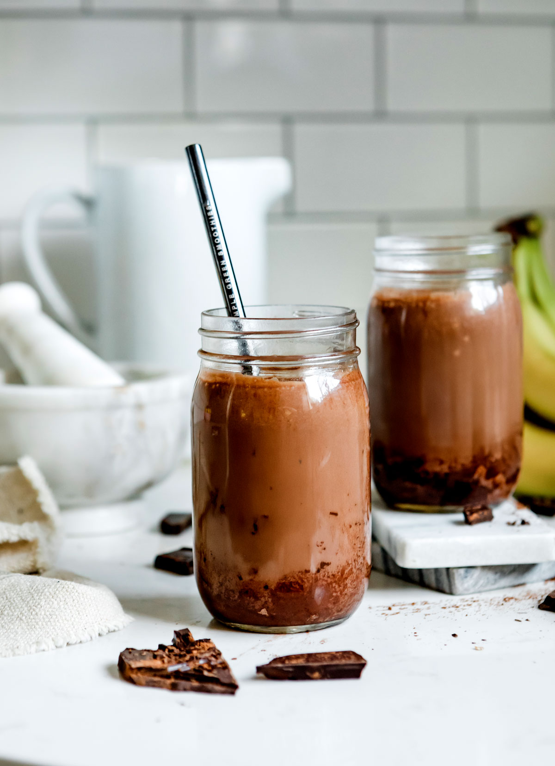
Distance from camera to the black metal straw at x=214, y=231: does it exceed 1000 millimetres? no
The glass mason jar at x=281, y=469 is how far from the camera (millimetres)? approximately 553 millimetres
What is the direct line distance between the black metal straw at x=214, y=231 and the glass mason jar at x=281, y=469 (millimetres)? approximately 111 millimetres
How far from the camera would you say the chocolate chunk at x=179, y=666 is (millimetres)? approximately 533 millimetres
Tell me how much more distant the surface at x=448, y=490 is than the surface at x=46, y=622. I need it in millimetres. approximately 91 millimetres
Camera-to-surface at x=201, y=471 range (millimetres)? approximately 577 millimetres
Where along the depth axis is the surface at x=204, y=426, counting from the camera (millimetres)? approximately 571 millimetres
need distance the chocolate chunk at x=179, y=666 to the surface at x=448, y=490
I need it in millimetres. approximately 185 millimetres
